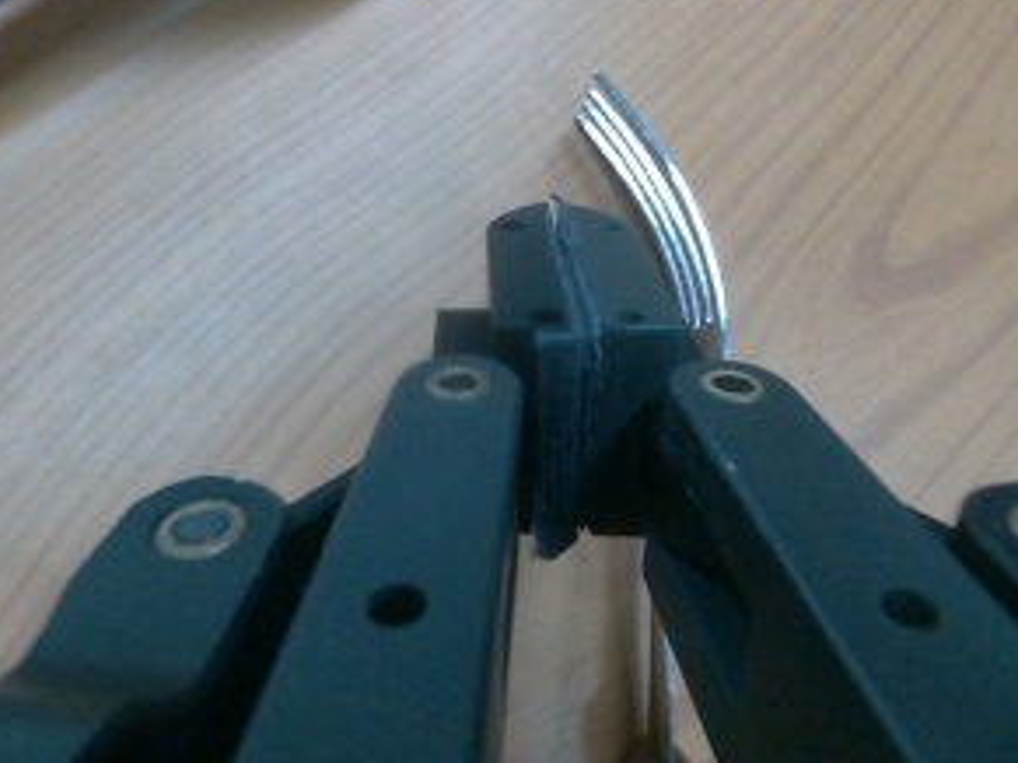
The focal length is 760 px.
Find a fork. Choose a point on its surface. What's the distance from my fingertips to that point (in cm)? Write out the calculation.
Where the fingertips would meet: pixel (534, 310), depth ≈ 10.8 cm
Fork: pixel (659, 215), depth ≈ 13.0 cm
Ahead = object depth - fingertip depth = 13.0 - 10.8 = 2.2 cm
Right of the fingertips ≈ 2.2 cm
Down from the fingertips ≈ -1.7 cm
Total distance = √(ahead² + right² + down²) = √(2.2² + 2.2² + (-1.7)²) = 3.5 cm
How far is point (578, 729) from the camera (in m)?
0.119
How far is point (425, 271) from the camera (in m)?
0.122
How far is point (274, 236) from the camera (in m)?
0.117
